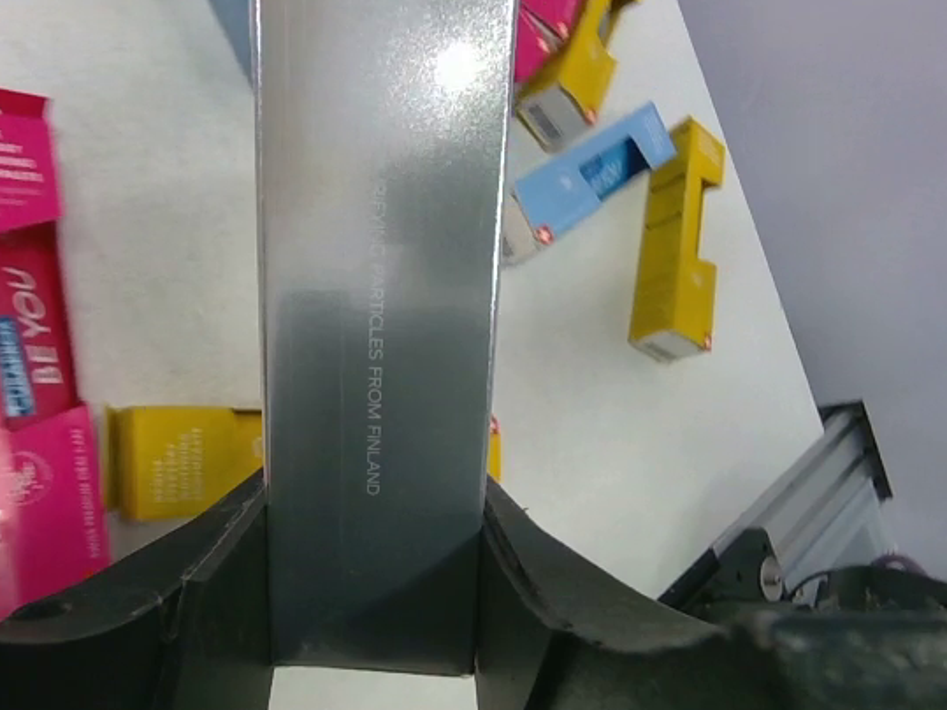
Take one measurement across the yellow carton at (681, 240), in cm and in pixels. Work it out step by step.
Actual size ≈ 16.3 cm
Opposite edges: (668, 361), (694, 122)
Apparent size = √((694 − 668)² + (361 − 122)²) = 240 px
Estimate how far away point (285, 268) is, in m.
0.110
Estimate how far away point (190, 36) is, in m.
0.295
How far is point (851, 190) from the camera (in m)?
0.543
